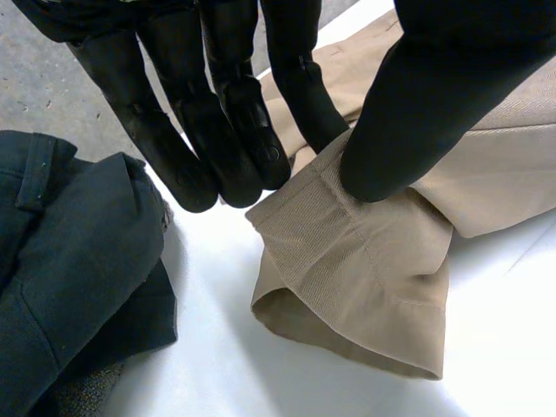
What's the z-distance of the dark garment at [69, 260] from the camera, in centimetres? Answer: The dark garment at [69, 260] sits about 18.8 cm away.
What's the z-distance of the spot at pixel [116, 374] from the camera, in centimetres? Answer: The spot at pixel [116, 374] sits about 24.5 cm away.
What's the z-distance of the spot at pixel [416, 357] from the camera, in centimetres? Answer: The spot at pixel [416, 357] sits about 15.8 cm away.
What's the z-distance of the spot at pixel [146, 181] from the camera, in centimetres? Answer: The spot at pixel [146, 181] sits about 25.7 cm away.
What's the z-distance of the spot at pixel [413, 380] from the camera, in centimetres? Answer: The spot at pixel [413, 380] sits about 16.7 cm away.
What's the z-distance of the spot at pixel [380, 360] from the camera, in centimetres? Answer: The spot at pixel [380, 360] sits about 18.1 cm away.
